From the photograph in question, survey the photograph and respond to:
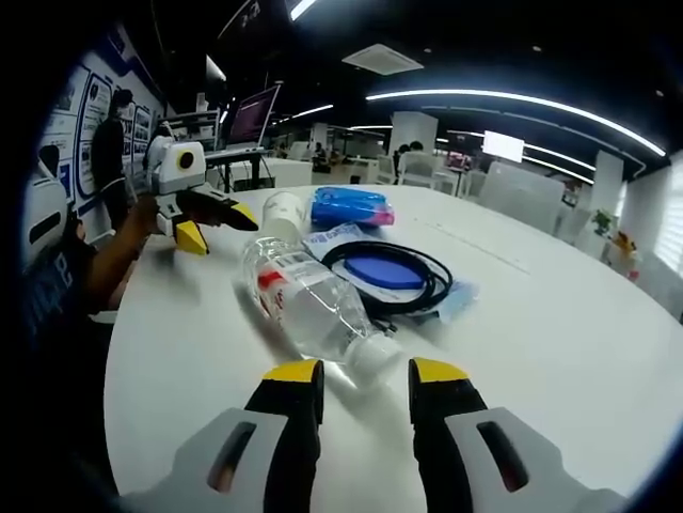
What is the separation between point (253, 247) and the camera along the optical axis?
19.6 centimetres

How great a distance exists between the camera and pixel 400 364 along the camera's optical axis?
0.157 m

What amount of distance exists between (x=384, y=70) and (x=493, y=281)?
3906 mm

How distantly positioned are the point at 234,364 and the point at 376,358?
0.105 m

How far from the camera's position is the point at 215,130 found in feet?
10.628

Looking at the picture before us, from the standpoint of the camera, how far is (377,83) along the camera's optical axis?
3662 mm

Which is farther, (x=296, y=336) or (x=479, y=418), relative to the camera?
(x=296, y=336)

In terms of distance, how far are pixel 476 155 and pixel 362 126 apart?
10.008 ft

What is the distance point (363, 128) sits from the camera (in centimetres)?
483.7

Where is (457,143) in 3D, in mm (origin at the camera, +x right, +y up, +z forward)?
(1558, 1924, 3166)

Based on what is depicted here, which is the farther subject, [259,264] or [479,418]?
[259,264]

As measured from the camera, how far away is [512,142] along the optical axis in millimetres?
2419

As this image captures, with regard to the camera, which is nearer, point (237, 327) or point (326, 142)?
point (237, 327)

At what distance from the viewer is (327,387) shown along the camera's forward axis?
0.437 feet

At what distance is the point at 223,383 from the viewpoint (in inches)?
4.63

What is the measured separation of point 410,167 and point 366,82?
267.8 cm

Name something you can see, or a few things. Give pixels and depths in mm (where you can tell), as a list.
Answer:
- black cable coil (395, 276)
- blue packet (352, 205): 348 mm
- white table (555, 321)
- clear plastic bottle (310, 306)
- paper cup (283, 212): 280 mm

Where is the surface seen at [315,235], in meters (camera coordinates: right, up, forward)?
(-0.066, 0.035, 0.313)
